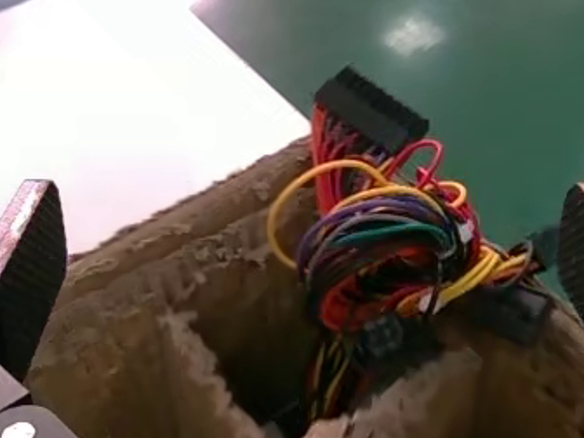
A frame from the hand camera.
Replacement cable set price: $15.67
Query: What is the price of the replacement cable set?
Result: The replacement cable set costs $15.67.
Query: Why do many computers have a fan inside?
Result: A fan moves air through the computer to keep its parts from overheating.
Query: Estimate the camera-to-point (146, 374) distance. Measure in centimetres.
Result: 30
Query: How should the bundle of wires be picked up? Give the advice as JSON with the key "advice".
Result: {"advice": "Grip the bundle gently around several wires at once, avoid tugging on a single strand, and lift slowly in case it is attached to something below."}
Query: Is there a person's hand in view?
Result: No, none is visible.
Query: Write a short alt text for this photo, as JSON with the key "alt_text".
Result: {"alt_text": "A tangled bundle of colourful wires with black connectors resting on a rough brown object, between two dark gripper fingers"}
